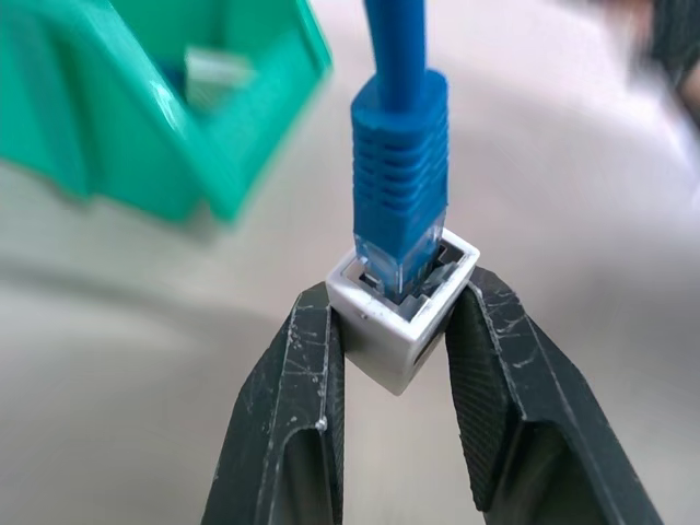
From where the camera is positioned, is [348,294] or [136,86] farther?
[136,86]

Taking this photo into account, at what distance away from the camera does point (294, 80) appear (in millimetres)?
192

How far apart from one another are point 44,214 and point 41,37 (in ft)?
0.22

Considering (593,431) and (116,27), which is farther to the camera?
(116,27)

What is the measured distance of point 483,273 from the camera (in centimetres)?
8.4

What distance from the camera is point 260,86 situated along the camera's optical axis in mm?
170

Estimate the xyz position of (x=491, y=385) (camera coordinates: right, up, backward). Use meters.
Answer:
(0.021, -0.018, -0.064)

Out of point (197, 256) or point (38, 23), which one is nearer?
point (38, 23)

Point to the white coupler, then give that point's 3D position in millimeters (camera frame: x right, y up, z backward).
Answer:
(404, 313), at (9, -8, -71)

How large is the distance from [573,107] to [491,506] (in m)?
0.33

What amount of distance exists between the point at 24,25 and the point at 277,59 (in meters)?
0.09

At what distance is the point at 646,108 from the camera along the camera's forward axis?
1.135 ft

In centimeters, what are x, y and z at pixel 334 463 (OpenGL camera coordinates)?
(-0.2, -2.9, -6.2)

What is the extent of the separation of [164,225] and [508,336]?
13.8cm

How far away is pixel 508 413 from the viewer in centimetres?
5.8

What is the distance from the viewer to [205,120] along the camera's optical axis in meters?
0.14

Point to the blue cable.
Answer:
(401, 164)

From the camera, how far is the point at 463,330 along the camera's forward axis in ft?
0.26

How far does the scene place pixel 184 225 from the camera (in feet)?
0.55
